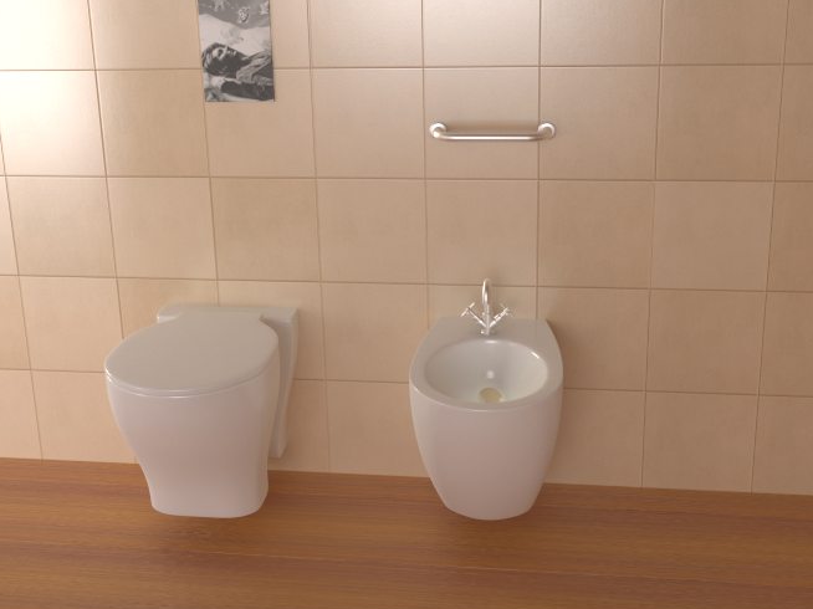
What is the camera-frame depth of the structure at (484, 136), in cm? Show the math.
Edge pixels: (429, 132), (555, 132)
True size across the view: about 29.1 cm
Size in pixels = 555 - 429 = 126 px
Focal length: about 1100 px
Distance = focal length * true size / size in pixels = 1100 * 29.1 / 126 = 254.0 cm
